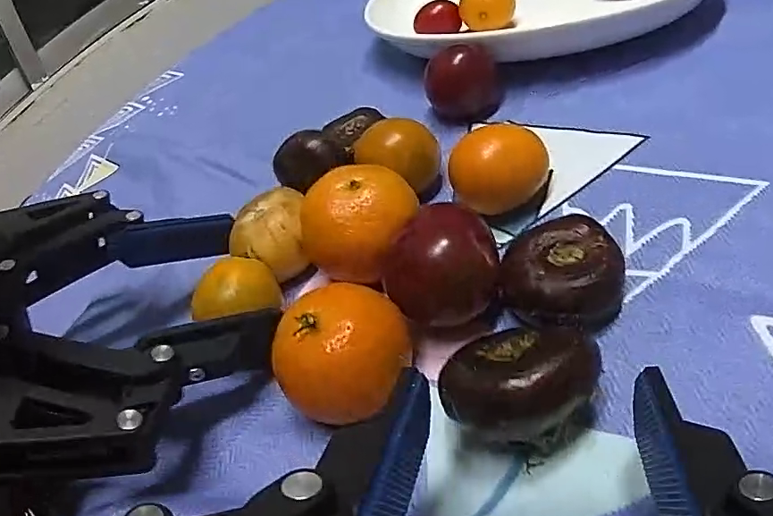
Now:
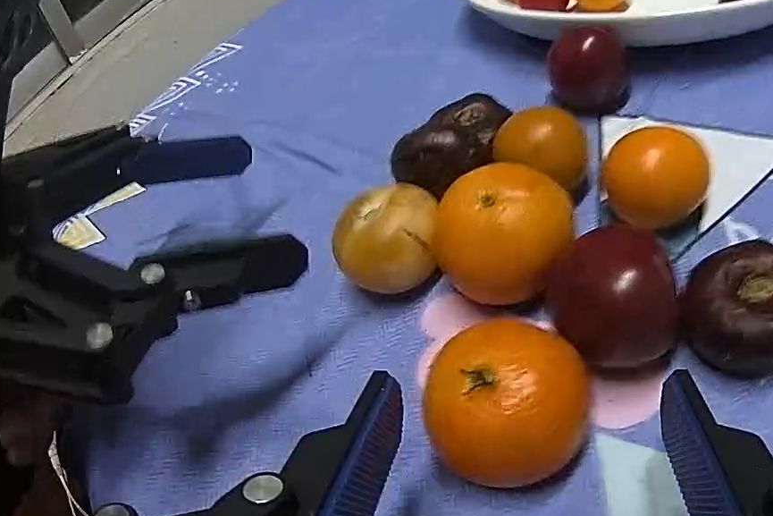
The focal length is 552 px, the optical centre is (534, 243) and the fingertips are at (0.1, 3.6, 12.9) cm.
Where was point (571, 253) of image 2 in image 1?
[407, 234]
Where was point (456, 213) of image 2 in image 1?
[315, 207]
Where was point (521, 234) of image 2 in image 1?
[365, 220]
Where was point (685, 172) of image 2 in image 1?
[520, 162]
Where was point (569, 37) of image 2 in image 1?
[443, 54]
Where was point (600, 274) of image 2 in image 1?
[419, 245]
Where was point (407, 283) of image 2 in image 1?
[286, 274]
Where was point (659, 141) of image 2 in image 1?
[498, 137]
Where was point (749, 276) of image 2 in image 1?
[558, 244]
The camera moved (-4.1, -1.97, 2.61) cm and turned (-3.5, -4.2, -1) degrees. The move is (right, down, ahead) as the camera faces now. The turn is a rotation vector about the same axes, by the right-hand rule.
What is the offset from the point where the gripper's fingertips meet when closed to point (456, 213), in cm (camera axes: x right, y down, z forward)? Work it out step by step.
Match in image 1: (315, 207)
Lens distortion: too large to triangulate
Estimated depth ≈ 16.8 cm
Right of the camera = (x − centre x) × depth / focal length = (456 − 534) × 16.8 / 552 = -2.4 cm
Down from the camera = (y − centre y) × depth / focal length = (213 − 243) × 16.8 / 552 = -0.9 cm
From the fingertips = (right, down, depth) − fingertips = (-2.4, -0.9, 16.8) − (0.1, 3.6, 12.9) = (-2.5, -4.5, 3.9) cm
Between the fingers? no
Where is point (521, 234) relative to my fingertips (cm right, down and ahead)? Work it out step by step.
Match in image 1: (365, 220)
Lens distortion: small
Without the rotation = (365, 220) rotated by (3.5, 4.2, 1) degrees = (408, 184)
Shift in x = 408 − 521 = -113 px
Pixels from centre = 408 − 534 = -126 px
Depth = (focal length × move right − pixels from centre × move ahead) / shift = (552 × (-4.1) − (-126) × 2.61) / (-113) = (-2263.2 − (-328.86)) / (-113) = -1934.34 / (-113) = 17.1 cm
Right of the camera = (x − centre x) × depth / focal length = (521 − 534) × 17.1 / 552 = -0.4 cm
Down from the camera = (y − centre y) × depth / focal length = (234 − 243) × 17.1 / 552 = -0.3 cm
From the fingertips = (right, down, depth) − fingertips = (-0.4, -0.3, 17.1) − (0.1, 3.6, 12.9) = (-0.5, -3.9, 4.2) cm
Between the fingers? no
